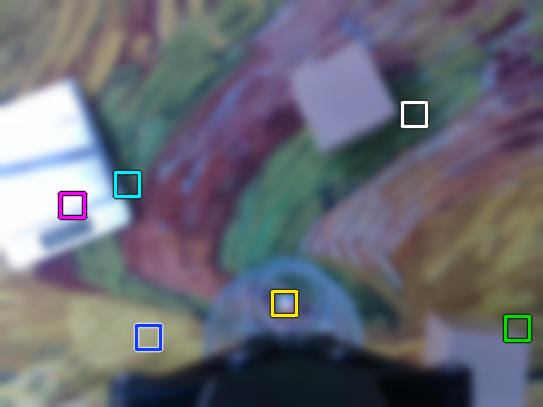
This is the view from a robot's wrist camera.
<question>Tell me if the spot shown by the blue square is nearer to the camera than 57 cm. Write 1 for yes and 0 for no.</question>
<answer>1</answer>
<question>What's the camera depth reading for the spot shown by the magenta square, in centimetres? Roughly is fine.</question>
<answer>42 cm</answer>
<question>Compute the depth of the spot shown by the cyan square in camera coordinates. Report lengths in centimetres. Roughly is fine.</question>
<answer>43 cm</answer>
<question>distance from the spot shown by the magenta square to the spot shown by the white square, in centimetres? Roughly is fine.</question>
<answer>29 cm</answer>
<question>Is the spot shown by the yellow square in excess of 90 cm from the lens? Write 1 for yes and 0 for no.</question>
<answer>0</answer>
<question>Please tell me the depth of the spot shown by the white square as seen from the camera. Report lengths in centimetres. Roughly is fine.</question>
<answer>41 cm</answer>
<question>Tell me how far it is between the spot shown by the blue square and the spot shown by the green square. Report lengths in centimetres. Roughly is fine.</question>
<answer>30 cm</answer>
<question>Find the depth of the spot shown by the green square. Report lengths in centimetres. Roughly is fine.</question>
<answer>41 cm</answer>
